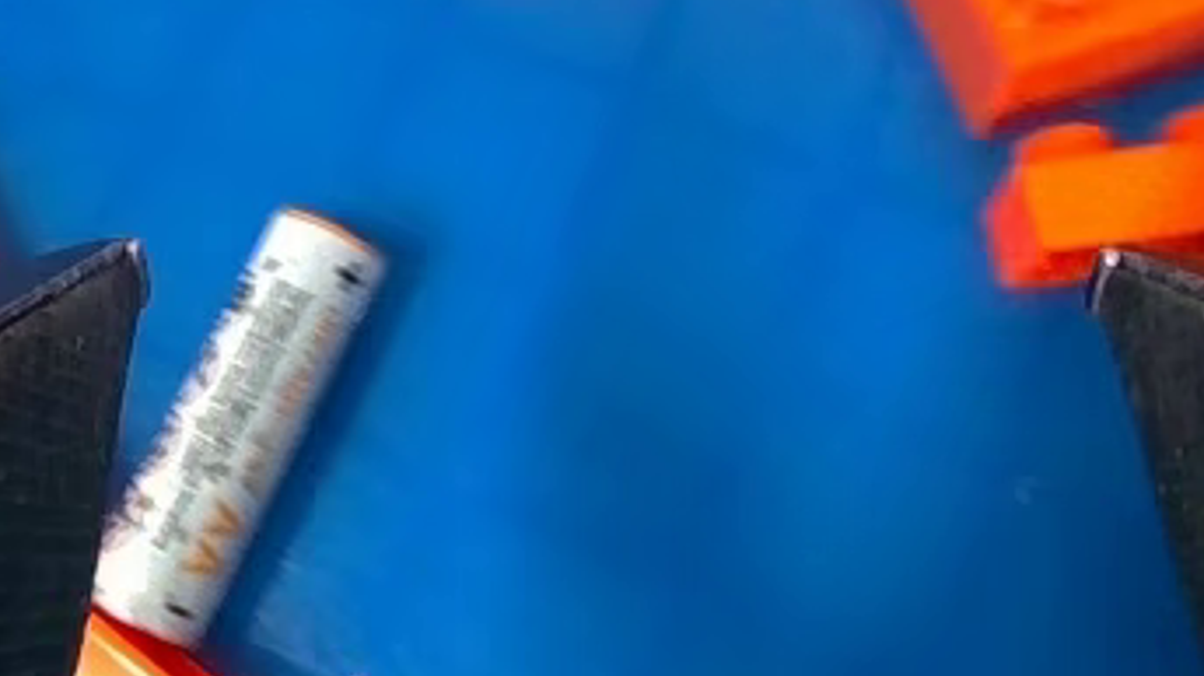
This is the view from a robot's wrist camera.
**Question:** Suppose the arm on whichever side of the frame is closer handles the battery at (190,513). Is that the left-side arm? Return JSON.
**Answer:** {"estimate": "yes"}

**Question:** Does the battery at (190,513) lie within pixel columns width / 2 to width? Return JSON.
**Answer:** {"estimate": "no"}

